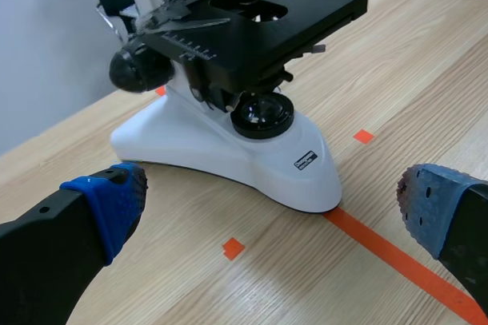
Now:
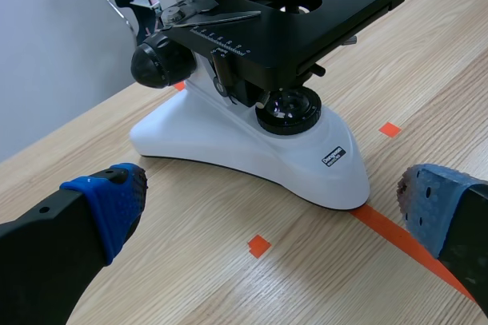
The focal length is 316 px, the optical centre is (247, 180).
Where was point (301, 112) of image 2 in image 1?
[274, 117]
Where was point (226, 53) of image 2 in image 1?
[193, 58]
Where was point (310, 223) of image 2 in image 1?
[284, 226]
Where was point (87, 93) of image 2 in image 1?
[75, 100]
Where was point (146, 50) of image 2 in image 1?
[124, 56]
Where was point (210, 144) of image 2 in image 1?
[188, 148]
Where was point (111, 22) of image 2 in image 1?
[101, 31]
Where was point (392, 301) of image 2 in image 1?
[360, 301]
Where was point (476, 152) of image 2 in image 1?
[444, 157]
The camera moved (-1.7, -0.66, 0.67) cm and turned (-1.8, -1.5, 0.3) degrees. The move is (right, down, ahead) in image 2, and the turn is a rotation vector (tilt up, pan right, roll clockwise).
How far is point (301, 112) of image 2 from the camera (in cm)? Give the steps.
Match in image 1: (274, 117)
Lens distortion: small
With the camera's turn undone = (274, 117) rotated by (1.8, 1.5, -0.3) degrees = (282, 106)
Parallax in x = 282 - 301 = -19 px
Pixels from centre = 282 - 247 = 35 px
Depth = (focal length * move right - pixels from centre * move ahead) / parallax = (316 * (-1.7) - 35 * 0.67) / (-19) = (-537.2 - 23.45) / (-19) = -560.65 / (-19) = 29.5 cm
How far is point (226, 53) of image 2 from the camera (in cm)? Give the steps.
Match in image 1: (193, 58)
Lens distortion: small
With the camera's turn undone = (193, 58) rotated by (1.8, 1.5, -0.3) degrees = (200, 47)
Parallax in x = 200 - 226 = -26 px
Pixels from centre = 200 - 247 = -47 px
Depth = (focal length * move right - pixels from centre * move ahead) / parallax = (316 * (-1.7) - (-47) * 0.67) / (-26) = (-537.2 - (-31.49)) / (-26) = -505.71 / (-26) = 19.5 cm
